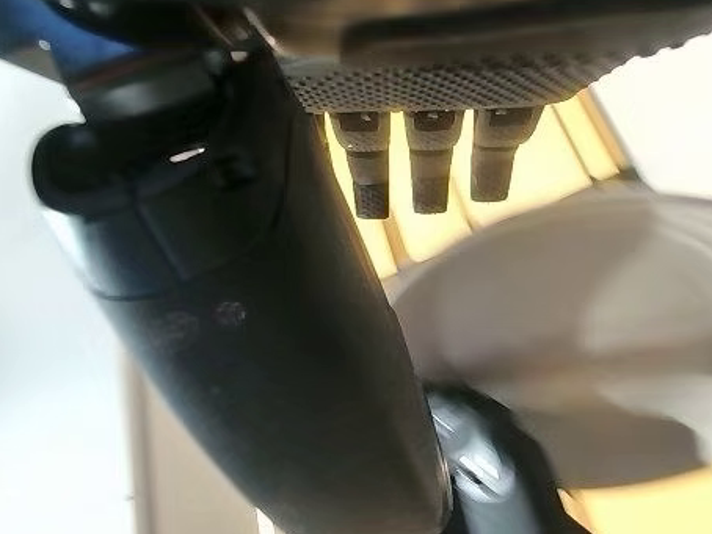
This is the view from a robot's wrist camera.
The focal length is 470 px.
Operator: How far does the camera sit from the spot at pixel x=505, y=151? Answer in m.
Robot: 0.143
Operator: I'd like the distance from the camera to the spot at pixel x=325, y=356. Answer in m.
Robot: 0.063
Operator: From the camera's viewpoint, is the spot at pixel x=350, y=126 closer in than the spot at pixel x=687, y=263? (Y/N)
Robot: Y.
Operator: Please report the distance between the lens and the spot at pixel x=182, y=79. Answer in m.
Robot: 0.053
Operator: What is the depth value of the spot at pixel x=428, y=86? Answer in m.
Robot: 0.080
